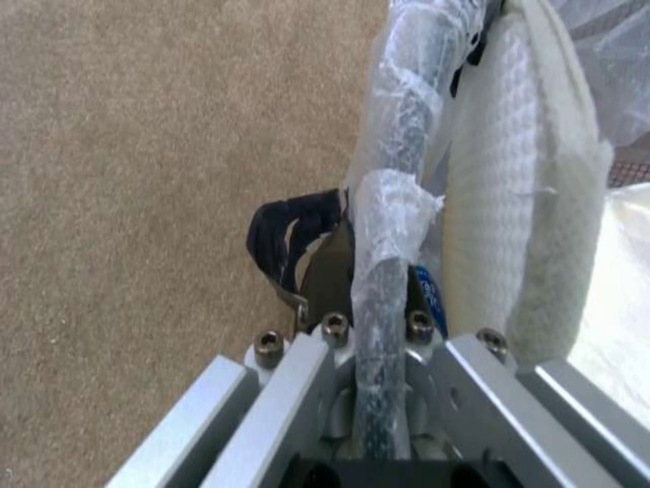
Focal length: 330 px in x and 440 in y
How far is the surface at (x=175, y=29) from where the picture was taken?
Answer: 41.1 centimeters.
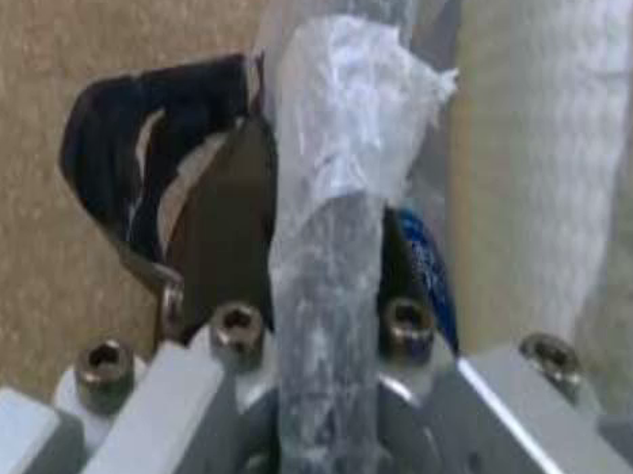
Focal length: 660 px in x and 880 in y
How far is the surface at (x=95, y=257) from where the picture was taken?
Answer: 35.2 centimeters.
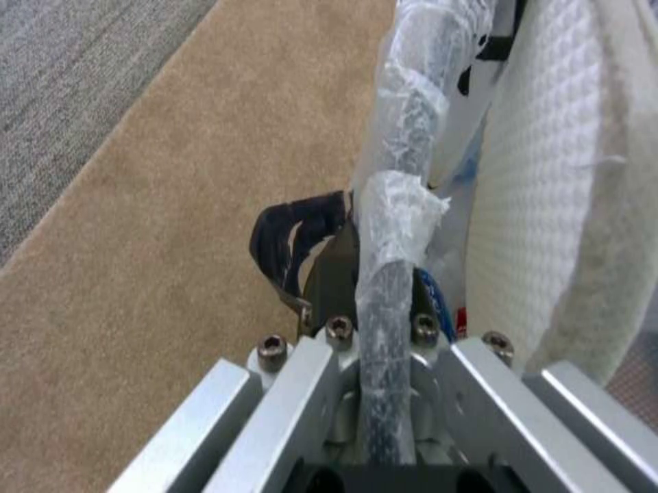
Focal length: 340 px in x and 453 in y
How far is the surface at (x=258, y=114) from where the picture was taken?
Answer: 71.4 centimeters.
